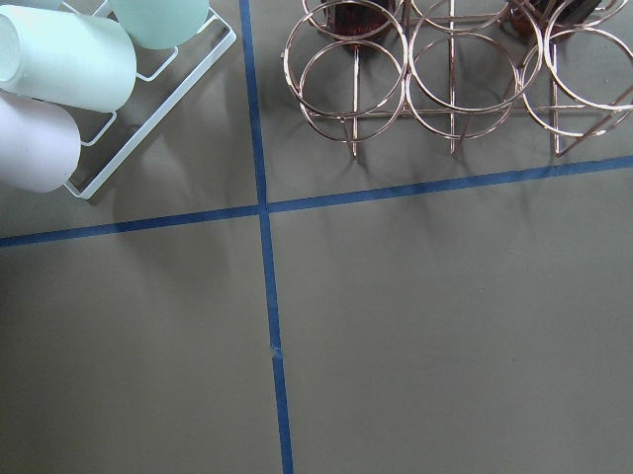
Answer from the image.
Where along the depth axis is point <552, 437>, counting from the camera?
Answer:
0.384 m
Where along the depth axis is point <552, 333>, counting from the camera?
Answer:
0.391 m
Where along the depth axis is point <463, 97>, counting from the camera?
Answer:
0.419 m
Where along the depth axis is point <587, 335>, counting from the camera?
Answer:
0.386 m
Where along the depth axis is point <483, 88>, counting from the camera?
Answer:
0.417 m
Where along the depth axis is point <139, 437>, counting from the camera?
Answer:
0.440 m
